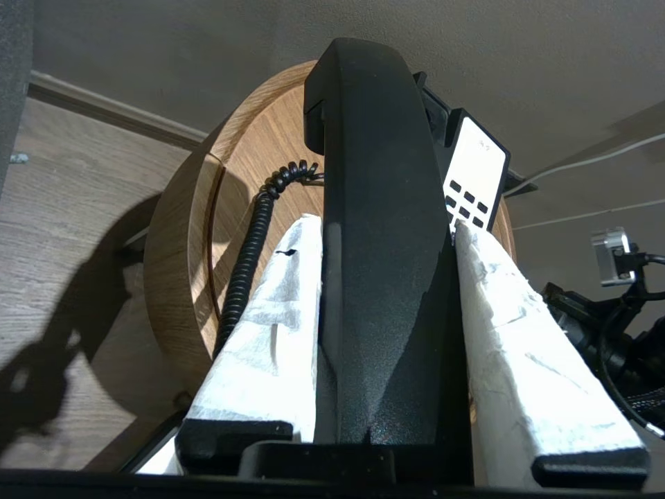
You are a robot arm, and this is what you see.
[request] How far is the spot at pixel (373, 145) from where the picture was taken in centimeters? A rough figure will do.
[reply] 13 cm
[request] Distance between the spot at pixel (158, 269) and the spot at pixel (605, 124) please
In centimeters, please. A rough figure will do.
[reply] 67 cm
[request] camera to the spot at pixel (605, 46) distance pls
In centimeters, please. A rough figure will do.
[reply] 52 cm
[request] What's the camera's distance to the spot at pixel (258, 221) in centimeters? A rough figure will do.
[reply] 37 cm
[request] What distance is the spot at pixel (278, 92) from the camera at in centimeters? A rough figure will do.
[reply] 41 cm
